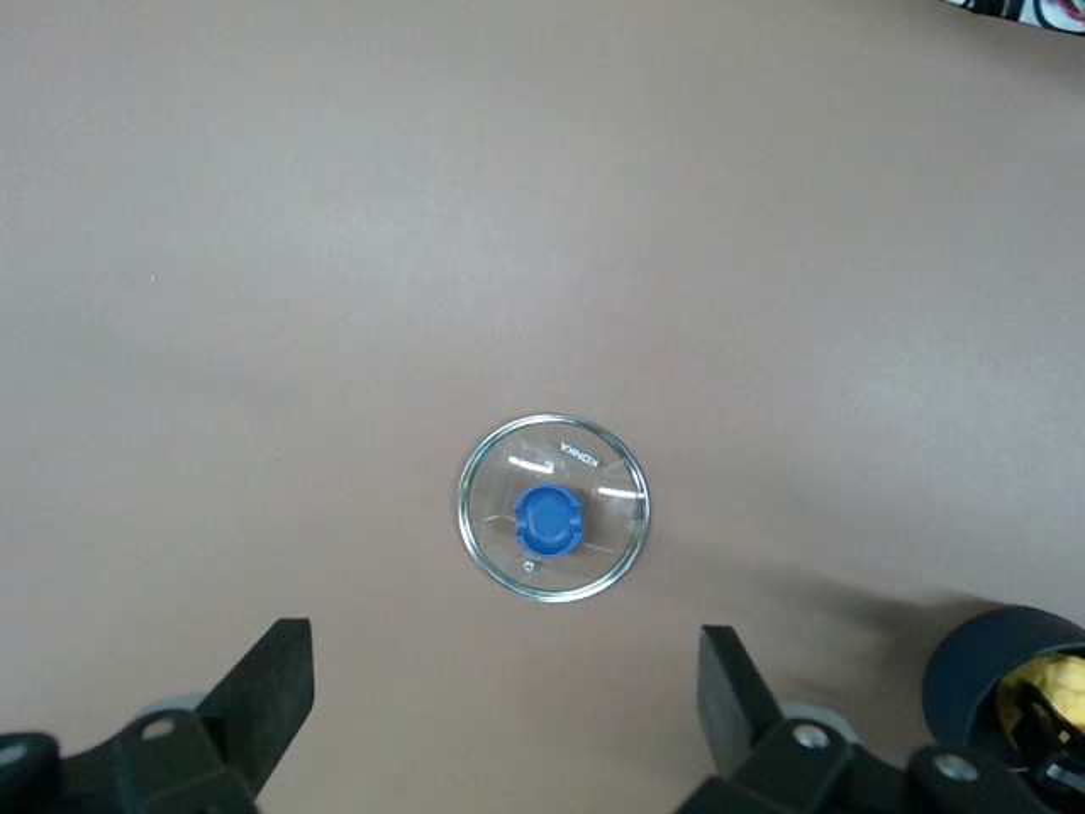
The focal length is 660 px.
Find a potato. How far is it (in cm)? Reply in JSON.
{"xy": [1060, 687], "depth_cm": 52.4}
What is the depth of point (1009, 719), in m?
0.549
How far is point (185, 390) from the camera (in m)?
0.620
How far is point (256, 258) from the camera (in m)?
0.603
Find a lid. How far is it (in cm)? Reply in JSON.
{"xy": [555, 506], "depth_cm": 54.6}
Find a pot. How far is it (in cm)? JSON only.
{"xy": [984, 663], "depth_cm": 51.9}
